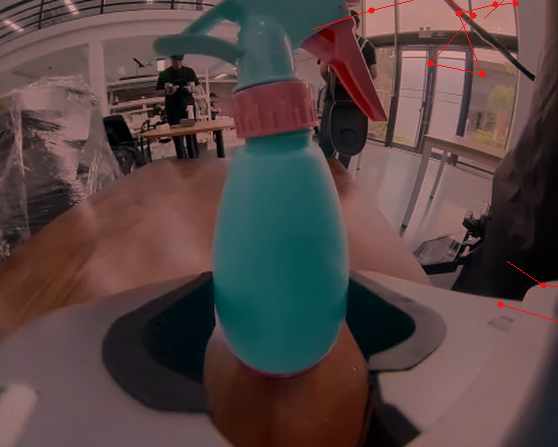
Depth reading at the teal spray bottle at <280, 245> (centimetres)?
8 cm.

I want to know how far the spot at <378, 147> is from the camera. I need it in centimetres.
349 cm.

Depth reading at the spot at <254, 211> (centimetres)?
8 cm.

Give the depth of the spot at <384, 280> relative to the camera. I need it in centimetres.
9 cm.

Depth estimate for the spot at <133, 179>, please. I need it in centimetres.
38 cm.

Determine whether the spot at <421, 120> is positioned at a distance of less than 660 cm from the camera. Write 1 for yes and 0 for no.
1

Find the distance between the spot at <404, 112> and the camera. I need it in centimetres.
302 cm.

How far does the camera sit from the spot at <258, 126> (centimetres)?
7 cm.

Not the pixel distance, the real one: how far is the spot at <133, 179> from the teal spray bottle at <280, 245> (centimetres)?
48 cm.

